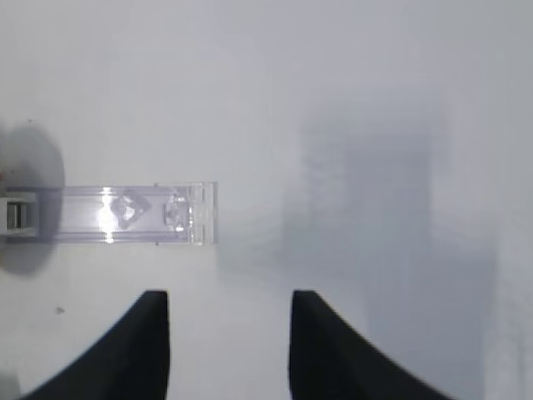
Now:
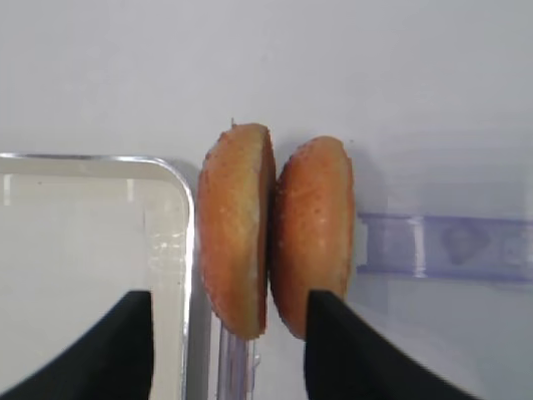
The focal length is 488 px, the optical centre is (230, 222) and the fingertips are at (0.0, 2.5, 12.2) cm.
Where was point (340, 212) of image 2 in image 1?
out of view
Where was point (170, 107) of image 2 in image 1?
out of view
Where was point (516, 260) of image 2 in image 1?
[176, 222]
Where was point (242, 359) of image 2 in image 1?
out of view
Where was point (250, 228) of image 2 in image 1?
out of view
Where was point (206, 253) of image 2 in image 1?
out of view
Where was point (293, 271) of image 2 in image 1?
out of view
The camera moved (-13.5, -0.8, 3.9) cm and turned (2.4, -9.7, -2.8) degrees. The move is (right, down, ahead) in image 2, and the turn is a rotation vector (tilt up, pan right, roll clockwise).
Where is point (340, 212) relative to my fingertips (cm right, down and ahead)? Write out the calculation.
Match in image 1: out of view, so can't triangulate
Estimated depth ≈ 18.3 cm
Right of the camera = (x - centre x) · depth / focal length = (340 - 230) · 18.3 / 488 = 4.1 cm
Down from the camera = (y - centre y) · depth / focal length = (212 - 222) · 18.3 / 488 = -0.4 cm
From the fingertips = (right, down, depth) - fingertips = (4.1, -0.4, 18.3) - (0.0, 2.5, 12.2) = (4.1, -2.9, 6.1) cm
Between the fingers? no
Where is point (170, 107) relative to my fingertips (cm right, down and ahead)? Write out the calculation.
Match in image 1: out of view, so can't triangulate
Estimated depth ≈ 29.8 cm
Right of the camera = (x - centre x) · depth / focal length = (170 - 230) · 29.8 / 488 = -3.7 cm
Down from the camera = (y - centre y) · depth / focal length = (107 - 222) · 29.8 / 488 = -7.0 cm
From the fingertips = (right, down, depth) - fingertips = (-3.7, -7.0, 29.8) - (0.0, 2.5, 12.2) = (-3.7, -9.5, 17.6) cm
Between the fingers? no
